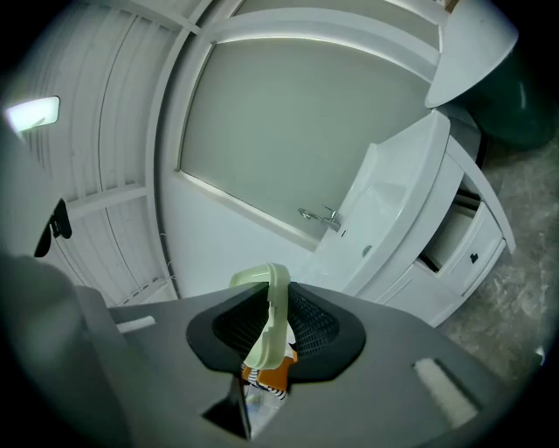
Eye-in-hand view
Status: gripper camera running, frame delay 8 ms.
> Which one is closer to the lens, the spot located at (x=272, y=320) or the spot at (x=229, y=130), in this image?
the spot located at (x=272, y=320)
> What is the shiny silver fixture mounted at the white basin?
It is a metal faucet.
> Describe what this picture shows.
A tilted wide-angle view shows a grey surface holding a black basket-like object and a pale green item, with a white sink, a faucet and a cabinet with an open drawer behind it.
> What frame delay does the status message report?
8 ms
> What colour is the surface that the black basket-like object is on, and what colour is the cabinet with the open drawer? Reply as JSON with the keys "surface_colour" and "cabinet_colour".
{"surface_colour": "grey", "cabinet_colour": "white"}
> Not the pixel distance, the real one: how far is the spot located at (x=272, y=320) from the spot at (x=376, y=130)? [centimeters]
105.7 cm
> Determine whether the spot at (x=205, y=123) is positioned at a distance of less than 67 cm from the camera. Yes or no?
no
